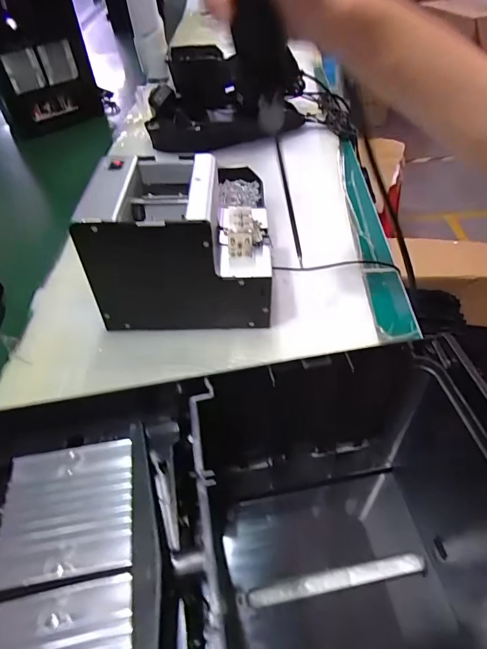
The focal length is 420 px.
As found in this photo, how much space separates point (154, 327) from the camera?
0.463 m

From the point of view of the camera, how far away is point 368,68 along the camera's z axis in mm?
279

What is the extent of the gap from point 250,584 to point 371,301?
0.325m

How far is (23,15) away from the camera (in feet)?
2.749

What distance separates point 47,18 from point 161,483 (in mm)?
974

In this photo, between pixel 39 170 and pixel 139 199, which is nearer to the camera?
pixel 139 199

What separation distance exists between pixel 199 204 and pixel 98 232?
106mm

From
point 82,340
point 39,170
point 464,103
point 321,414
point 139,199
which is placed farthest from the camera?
point 39,170

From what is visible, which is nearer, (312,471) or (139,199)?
(312,471)

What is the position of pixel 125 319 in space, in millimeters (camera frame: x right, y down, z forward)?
(-127, -5, 454)

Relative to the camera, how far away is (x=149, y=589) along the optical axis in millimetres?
205

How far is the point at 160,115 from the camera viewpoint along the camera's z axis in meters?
0.770

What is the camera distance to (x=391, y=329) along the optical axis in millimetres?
461

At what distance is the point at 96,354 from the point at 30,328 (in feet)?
0.298

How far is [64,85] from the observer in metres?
0.923

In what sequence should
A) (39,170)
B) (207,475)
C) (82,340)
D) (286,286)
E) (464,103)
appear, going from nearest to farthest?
(207,475) < (464,103) < (82,340) < (286,286) < (39,170)

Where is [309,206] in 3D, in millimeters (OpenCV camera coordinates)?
(136, -244, 868)

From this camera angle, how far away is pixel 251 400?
348mm

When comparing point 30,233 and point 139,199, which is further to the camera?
point 30,233

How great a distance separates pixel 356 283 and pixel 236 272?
0.561 feet

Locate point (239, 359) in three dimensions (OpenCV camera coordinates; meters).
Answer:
(-0.004, 0.036, 0.432)

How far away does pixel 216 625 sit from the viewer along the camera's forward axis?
0.172m

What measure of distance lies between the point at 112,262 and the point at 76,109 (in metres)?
0.749
